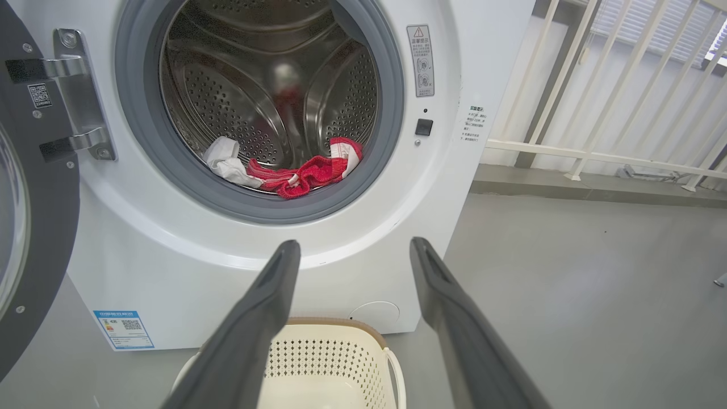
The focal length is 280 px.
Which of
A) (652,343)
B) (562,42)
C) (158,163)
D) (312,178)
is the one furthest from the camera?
(562,42)

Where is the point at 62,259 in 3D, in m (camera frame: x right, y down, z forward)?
(-0.338, 0.044, 0.293)

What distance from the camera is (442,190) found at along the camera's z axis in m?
0.43

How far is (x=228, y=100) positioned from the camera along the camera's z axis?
2.113ft

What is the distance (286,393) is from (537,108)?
170.1 cm

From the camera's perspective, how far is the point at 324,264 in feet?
1.53

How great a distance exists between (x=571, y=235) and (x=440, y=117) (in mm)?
1150

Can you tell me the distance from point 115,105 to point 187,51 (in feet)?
1.23

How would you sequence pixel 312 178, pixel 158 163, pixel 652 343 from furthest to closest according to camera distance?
pixel 652 343, pixel 312 178, pixel 158 163

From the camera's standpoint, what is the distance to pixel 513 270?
932 mm

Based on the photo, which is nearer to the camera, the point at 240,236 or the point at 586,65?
the point at 240,236

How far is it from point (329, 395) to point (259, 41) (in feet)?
2.40

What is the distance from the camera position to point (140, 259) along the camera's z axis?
397mm

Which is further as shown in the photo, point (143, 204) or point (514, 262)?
point (514, 262)

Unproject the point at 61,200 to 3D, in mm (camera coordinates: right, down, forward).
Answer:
(-325, -22, 280)

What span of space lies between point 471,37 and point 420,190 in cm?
20.8

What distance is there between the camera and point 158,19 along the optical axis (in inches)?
10.86

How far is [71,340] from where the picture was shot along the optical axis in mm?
527

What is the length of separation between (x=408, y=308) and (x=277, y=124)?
53.4cm

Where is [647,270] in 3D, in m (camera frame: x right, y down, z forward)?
(1.094, 0.193, 1.021)

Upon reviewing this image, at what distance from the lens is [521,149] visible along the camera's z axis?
1.52m

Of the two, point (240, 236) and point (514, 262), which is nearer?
point (240, 236)

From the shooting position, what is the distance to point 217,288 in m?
0.45
